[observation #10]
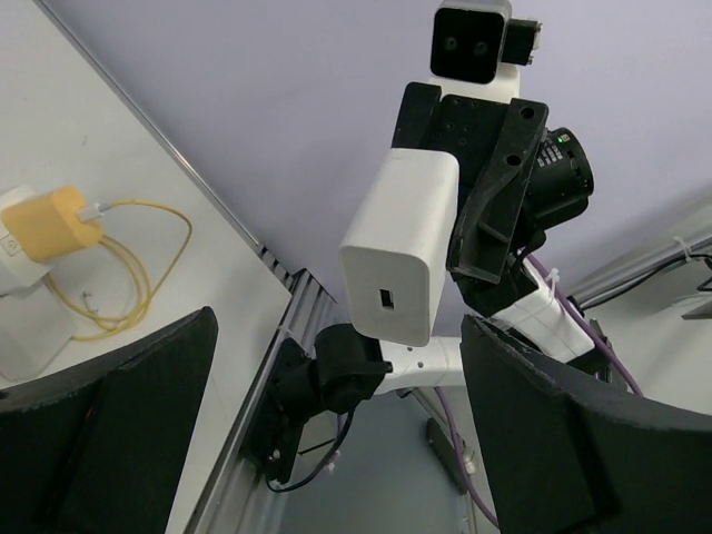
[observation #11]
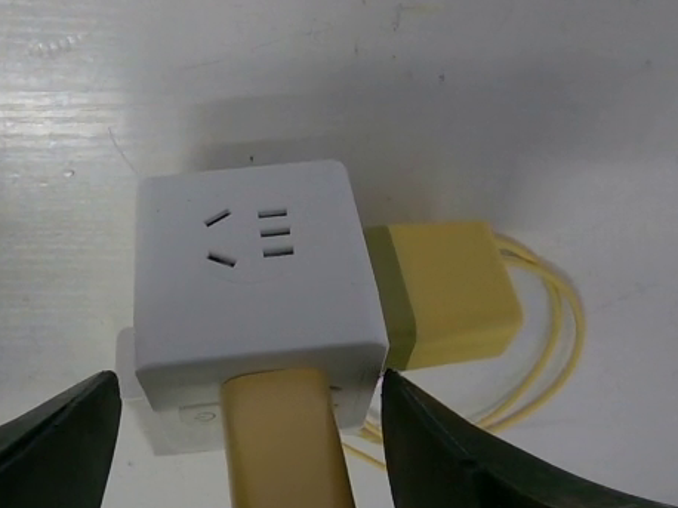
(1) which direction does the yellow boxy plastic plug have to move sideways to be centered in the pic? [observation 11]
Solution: Left
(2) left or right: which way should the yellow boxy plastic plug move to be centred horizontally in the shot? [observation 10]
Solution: Right
